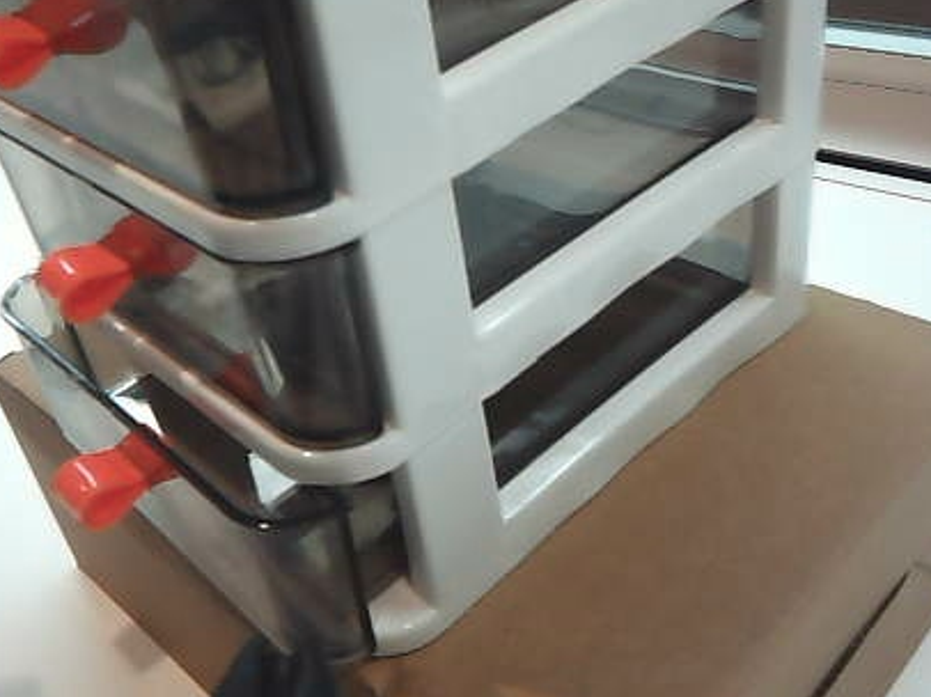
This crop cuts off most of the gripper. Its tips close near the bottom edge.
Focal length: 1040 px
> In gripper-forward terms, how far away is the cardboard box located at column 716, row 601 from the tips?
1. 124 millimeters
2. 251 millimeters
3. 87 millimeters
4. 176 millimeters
3
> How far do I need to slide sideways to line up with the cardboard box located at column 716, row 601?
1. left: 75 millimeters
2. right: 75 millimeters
2
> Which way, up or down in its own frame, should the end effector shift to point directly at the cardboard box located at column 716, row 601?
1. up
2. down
2
